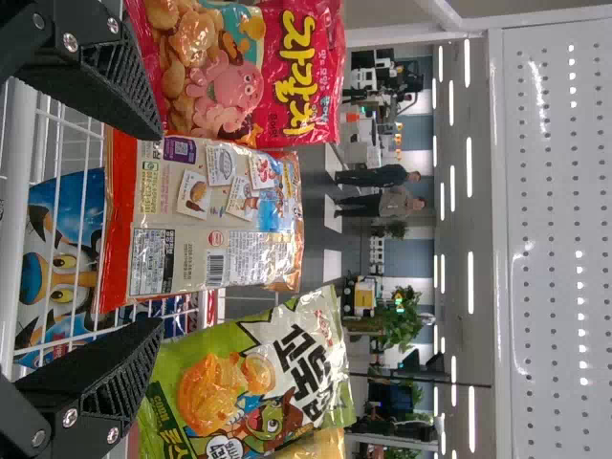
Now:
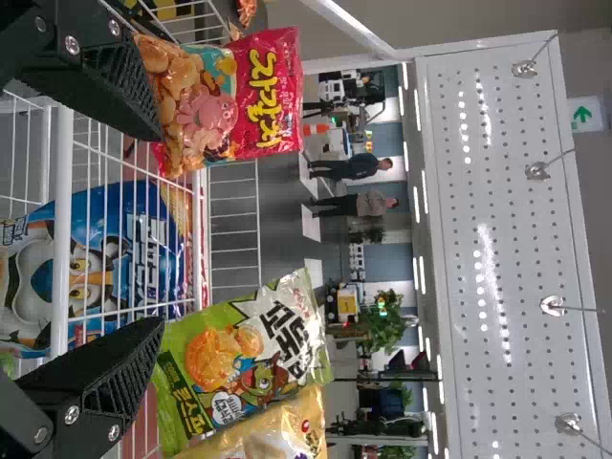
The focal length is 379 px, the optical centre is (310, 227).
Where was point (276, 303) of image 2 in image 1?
[295, 327]
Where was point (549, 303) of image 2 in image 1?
out of view
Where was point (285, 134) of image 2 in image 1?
[319, 121]
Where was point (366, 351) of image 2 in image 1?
[379, 346]
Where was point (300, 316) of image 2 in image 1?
[322, 345]
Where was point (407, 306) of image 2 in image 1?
[425, 304]
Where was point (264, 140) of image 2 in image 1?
[293, 126]
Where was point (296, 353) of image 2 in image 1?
[314, 390]
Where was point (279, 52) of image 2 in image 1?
[319, 18]
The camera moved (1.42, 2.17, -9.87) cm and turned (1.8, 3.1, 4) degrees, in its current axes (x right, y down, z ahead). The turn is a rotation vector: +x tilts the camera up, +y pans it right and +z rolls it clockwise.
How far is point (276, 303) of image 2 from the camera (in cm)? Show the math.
Same point in image 1: (295, 327)
Lens distortion: small
With the camera's turn undone = (295, 327) rotated by (-1.8, -3.1, -4) degrees = (282, 342)
Disparity in y = 342 − 303 = 39 px
Pixels from centre = 342 − 227 = 115 px
Depth = (focal length × move down − pixels from centre × move ahead) / disparity = (379 × 2.17 − 115 × (-9.87)) / 39 = (822.43 − (-1135.05)) / 39 = 1957.48 / 39 = 50.2 cm
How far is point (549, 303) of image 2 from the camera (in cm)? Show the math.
Same point in image 1: out of view, so can't triangulate
Depth by eye ≈ 48.7 cm
